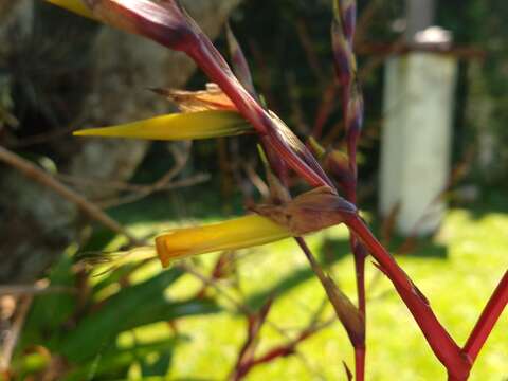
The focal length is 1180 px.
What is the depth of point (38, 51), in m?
1.21
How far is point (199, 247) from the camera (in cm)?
39.9
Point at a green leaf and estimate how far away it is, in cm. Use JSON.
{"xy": [130, 315], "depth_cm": 104.8}
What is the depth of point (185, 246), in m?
0.40
